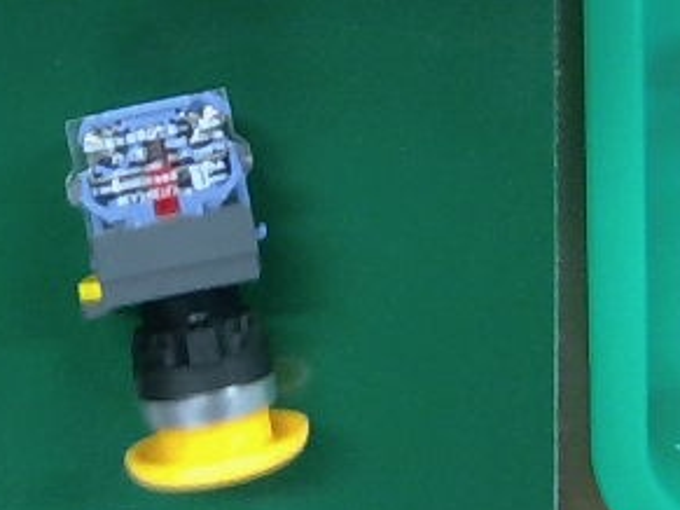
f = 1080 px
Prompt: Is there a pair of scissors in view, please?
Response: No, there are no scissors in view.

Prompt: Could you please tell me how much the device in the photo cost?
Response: Sorry, the photo can't tell me that.

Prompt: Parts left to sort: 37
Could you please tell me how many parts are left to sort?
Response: There are 37 parts left to sort.

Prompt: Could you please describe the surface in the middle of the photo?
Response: It is a plain, dark green flat surface.

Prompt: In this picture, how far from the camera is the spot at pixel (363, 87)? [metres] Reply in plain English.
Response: Somewhere near 0.220 m.

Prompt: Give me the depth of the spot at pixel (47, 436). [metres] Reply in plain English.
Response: Its depth is about 0.224 m.

